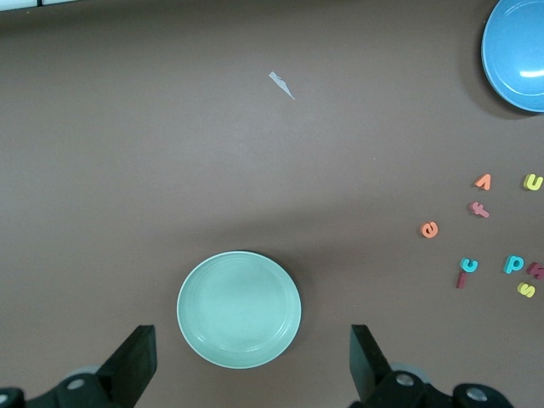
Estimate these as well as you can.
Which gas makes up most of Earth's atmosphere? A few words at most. Nitrogen
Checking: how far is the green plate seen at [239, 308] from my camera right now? I'd say 21.5in.
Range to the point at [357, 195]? Estimated at 20.9in.
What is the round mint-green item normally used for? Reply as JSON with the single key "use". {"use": "serving food"}
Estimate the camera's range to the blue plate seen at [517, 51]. It's roughly 19.9in from the lens.
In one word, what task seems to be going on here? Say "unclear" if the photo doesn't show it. Unclear
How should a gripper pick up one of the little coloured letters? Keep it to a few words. Pinch it gently by its edges
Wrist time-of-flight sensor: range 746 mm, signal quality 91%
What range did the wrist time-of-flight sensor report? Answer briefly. 746 mm
